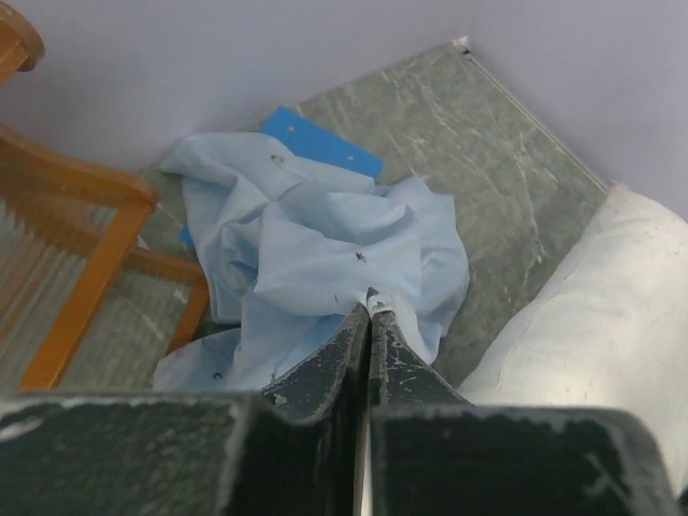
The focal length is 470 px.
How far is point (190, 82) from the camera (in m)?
0.510
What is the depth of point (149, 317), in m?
0.480
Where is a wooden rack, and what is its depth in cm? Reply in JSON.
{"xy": [88, 294], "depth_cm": 32.7}
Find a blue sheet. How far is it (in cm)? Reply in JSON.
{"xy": [320, 141], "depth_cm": 61.6}
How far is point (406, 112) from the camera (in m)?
0.709
